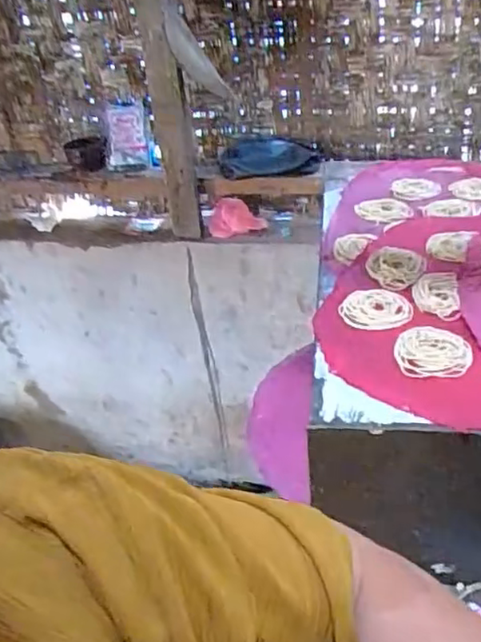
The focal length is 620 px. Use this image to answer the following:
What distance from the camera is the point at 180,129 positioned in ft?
3.93

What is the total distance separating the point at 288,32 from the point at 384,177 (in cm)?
44.6

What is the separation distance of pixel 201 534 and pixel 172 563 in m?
0.02

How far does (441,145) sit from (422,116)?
0.234 feet

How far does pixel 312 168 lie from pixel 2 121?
667 millimetres

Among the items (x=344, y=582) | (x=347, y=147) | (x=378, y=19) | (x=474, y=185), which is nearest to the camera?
(x=344, y=582)

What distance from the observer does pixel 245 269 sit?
1.33 meters

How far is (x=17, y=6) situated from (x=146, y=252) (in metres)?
0.54

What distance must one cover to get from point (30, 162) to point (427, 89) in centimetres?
83.2

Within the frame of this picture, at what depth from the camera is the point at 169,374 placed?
1495 mm

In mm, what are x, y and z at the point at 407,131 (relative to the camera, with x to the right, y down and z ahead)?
(345, -390, 1257)

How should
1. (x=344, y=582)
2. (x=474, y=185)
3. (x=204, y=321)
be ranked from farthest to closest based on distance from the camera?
(x=204, y=321), (x=474, y=185), (x=344, y=582)

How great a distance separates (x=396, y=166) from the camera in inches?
38.80

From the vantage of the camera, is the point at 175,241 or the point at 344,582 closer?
the point at 344,582

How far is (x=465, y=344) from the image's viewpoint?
61.6 centimetres

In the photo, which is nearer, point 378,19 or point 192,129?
point 378,19

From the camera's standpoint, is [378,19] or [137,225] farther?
[137,225]

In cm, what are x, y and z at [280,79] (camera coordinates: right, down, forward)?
(8.2, -49.2, 124.3)

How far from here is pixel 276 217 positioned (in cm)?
135.0

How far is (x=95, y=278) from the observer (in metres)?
1.39

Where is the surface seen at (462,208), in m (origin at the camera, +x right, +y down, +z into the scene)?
(0.307, -0.156, 0.851)

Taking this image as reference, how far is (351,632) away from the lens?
1.083 feet

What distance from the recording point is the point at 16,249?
53.73 inches
